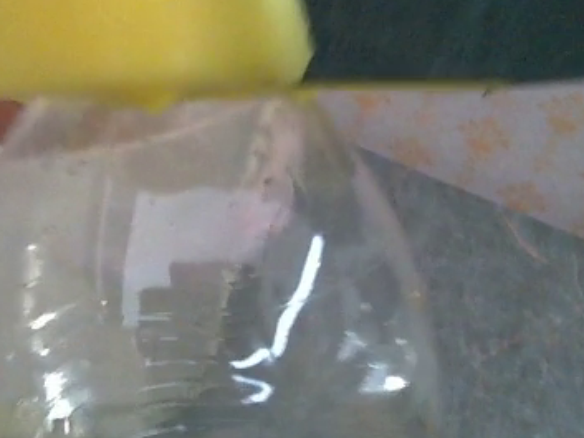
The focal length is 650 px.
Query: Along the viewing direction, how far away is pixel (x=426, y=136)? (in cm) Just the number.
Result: 78.1
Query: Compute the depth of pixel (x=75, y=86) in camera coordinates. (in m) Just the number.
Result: 0.064
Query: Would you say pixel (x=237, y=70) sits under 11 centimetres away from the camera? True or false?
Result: True
